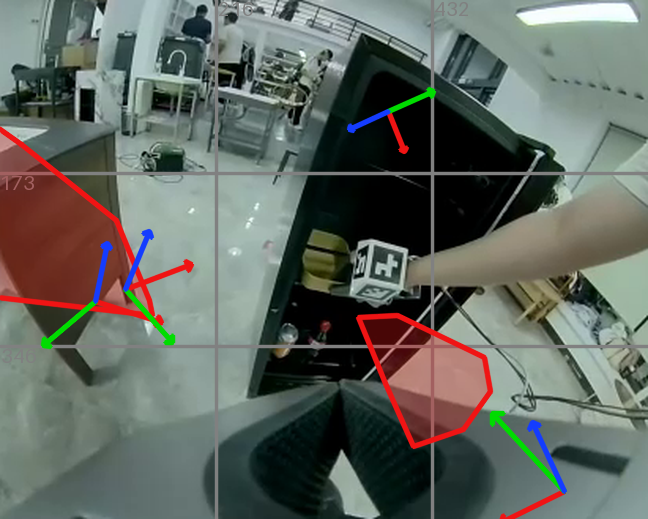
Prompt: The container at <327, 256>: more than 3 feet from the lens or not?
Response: Nope.

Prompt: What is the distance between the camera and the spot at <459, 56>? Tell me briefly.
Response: The depth is 12.5 feet.

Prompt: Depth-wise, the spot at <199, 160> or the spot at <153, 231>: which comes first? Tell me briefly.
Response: The spot at <153, 231> sits closer.

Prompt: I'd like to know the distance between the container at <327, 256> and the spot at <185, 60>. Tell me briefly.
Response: Roughly 10.9 feet in a straight line.

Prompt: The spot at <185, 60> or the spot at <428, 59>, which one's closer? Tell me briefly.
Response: Looks like the spot at <185, 60>.

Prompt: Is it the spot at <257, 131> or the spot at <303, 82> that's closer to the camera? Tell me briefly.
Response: The nearer one is the spot at <257, 131>.

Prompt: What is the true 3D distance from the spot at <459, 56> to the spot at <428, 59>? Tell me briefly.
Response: Close to 2.4 feet.

